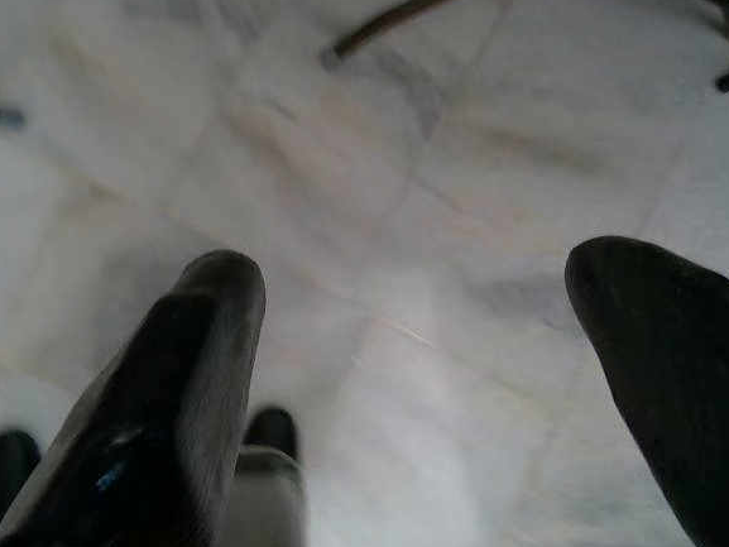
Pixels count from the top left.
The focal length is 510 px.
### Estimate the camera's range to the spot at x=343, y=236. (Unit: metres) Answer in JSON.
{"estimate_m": 0.679}

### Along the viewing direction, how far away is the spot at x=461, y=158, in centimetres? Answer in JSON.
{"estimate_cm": 71.0}

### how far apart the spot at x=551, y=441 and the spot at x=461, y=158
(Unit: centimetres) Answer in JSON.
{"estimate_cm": 39.4}

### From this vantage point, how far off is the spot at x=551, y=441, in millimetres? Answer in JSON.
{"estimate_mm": 668}

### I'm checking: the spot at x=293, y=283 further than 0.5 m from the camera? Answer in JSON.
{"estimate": true}

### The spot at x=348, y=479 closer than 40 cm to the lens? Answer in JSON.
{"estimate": false}

